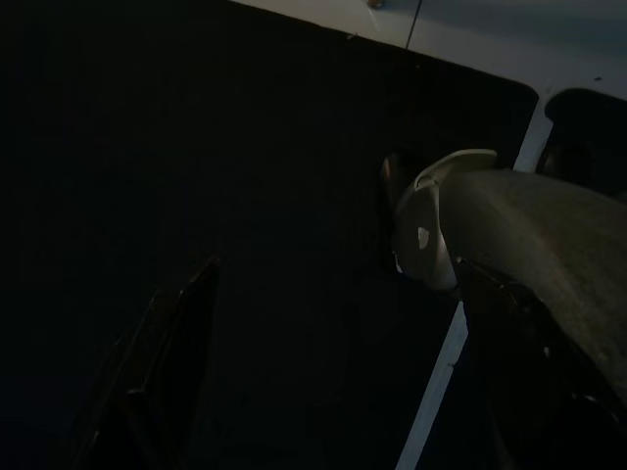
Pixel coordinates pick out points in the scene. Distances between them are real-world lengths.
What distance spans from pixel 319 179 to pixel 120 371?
553 mm

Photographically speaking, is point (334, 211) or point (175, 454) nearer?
point (175, 454)

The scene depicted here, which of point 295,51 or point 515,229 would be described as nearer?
point 515,229

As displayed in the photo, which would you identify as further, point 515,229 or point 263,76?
point 263,76

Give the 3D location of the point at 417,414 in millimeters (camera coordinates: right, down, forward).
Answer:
(177, 319, 702)

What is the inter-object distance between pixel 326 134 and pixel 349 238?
162 millimetres

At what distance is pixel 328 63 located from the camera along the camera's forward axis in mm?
576

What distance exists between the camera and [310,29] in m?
0.569

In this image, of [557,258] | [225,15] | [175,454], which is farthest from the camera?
[225,15]

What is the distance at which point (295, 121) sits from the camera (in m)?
0.593

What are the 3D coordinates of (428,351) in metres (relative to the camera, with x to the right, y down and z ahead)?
(0.181, 0.191, 0.651)

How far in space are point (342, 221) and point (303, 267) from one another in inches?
3.79

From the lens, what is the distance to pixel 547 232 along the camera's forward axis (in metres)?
0.133

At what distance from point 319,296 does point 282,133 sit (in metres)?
0.261

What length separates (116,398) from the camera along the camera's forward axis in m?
0.064

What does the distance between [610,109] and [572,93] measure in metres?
0.060

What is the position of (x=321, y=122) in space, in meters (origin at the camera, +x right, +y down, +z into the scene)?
(0.006, -0.165, 0.592)

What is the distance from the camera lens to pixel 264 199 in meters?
0.617

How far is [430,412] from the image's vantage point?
709 mm

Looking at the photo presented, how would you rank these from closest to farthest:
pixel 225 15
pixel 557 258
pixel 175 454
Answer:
pixel 175 454
pixel 557 258
pixel 225 15

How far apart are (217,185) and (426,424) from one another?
1.811ft

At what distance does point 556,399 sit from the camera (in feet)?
0.224

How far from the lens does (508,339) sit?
0.270 ft
